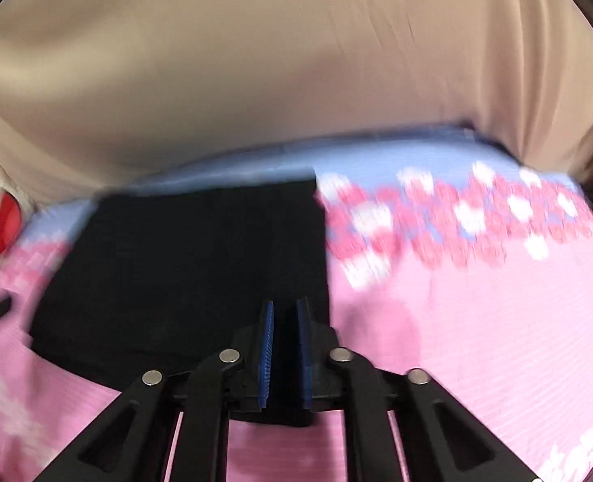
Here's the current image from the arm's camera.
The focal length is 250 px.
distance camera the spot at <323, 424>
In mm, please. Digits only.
113
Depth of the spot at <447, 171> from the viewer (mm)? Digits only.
254
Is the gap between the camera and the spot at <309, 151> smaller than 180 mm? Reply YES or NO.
NO.
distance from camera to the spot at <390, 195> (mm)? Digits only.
238
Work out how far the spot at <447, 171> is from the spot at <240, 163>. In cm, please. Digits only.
26.5
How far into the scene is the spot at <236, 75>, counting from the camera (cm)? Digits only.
20.0
